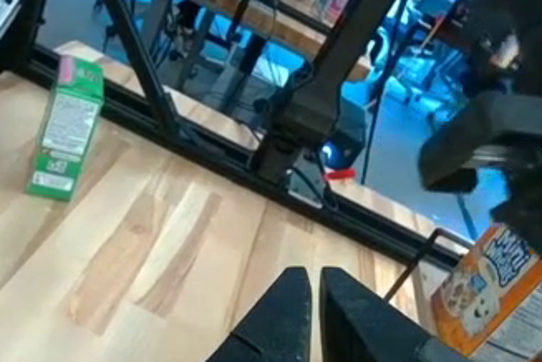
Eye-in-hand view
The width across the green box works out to 4.2 cm.
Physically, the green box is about 13.7 cm in length.
